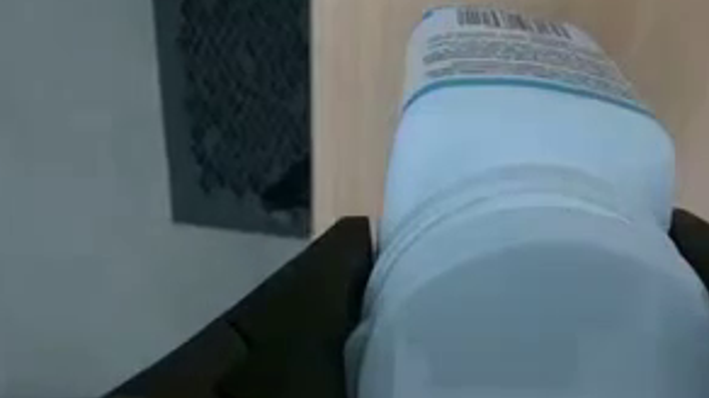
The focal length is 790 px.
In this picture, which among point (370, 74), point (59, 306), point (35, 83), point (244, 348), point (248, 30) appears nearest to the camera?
point (244, 348)

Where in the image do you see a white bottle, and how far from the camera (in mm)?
[532,280], 73 mm

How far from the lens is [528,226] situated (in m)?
0.073

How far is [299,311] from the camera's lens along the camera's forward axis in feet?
0.259

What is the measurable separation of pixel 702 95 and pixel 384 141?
0.215 ft

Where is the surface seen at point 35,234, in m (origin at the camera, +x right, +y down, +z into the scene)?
(-0.422, 0.044, 1.100)

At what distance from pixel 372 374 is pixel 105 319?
1.089 m

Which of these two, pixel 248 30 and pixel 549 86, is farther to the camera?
pixel 248 30

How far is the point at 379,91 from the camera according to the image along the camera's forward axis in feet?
0.541

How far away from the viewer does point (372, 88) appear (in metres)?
0.165

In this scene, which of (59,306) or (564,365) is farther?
(59,306)

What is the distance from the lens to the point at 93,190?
1.033 metres

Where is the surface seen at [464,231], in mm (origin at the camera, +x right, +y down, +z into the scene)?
(11, 3, 75)

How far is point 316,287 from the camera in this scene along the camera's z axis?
84 millimetres

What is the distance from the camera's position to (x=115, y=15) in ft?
3.044

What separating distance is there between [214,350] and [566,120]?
46 millimetres

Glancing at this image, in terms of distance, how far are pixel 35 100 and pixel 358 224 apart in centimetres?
100.4

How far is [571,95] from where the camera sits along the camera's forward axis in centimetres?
8.9
